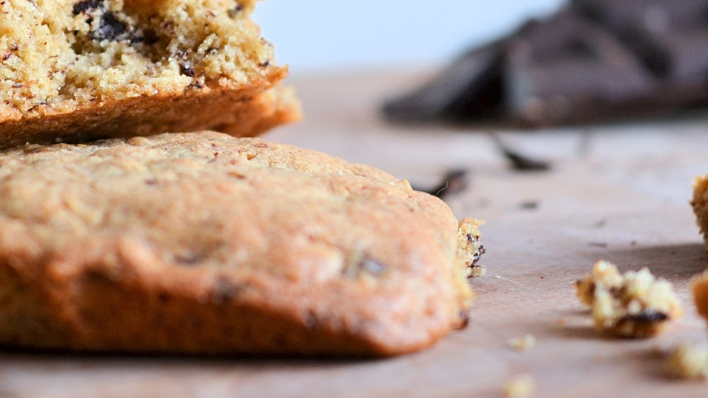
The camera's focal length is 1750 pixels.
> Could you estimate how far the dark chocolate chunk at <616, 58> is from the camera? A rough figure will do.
The distance between the lens and the dark chocolate chunk at <616, 58> is 0.39 meters.
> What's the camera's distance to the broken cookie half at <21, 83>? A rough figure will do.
The photo places the broken cookie half at <21, 83> at a depth of 0.24 meters.
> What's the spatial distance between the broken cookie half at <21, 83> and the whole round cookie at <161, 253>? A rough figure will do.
Measured point to point, the broken cookie half at <21, 83> and the whole round cookie at <161, 253> are 0.04 meters apart.
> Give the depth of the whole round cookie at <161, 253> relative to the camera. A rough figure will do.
Along the camera's viewing axis, the whole round cookie at <161, 253> is 0.21 meters out.
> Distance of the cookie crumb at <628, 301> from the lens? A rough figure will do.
The range from the camera to the cookie crumb at <628, 301> is 0.22 meters.
